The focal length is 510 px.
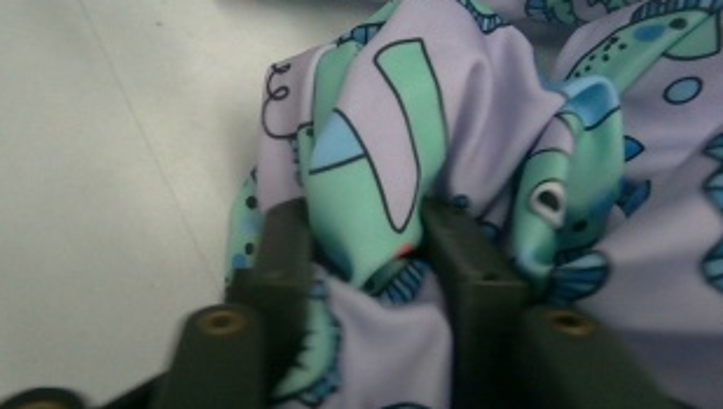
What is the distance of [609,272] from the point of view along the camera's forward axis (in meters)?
0.072

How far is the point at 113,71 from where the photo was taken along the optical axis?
0.406 ft

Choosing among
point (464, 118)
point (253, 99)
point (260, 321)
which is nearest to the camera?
point (260, 321)

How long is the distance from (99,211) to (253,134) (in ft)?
0.134

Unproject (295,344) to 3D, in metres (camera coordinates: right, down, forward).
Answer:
(-0.009, 0.019, 0.068)

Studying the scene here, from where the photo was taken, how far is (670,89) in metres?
0.104

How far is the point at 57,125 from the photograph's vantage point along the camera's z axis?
117 millimetres

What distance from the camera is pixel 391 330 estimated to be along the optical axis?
0.070 m

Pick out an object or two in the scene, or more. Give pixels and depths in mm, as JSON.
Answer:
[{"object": "cloth", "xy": [405, 132], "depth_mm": 80}]

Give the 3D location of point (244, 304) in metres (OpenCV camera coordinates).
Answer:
(-0.016, 0.013, 0.067)

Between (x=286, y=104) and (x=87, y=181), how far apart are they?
0.057 meters

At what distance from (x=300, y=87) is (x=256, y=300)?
41 mm

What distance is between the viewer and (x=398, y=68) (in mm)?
80

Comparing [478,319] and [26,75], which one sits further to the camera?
[26,75]

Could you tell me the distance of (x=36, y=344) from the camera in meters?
0.101

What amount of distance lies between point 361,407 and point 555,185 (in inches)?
1.82

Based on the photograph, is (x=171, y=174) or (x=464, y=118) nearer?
(x=464, y=118)

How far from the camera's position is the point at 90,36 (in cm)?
12.6
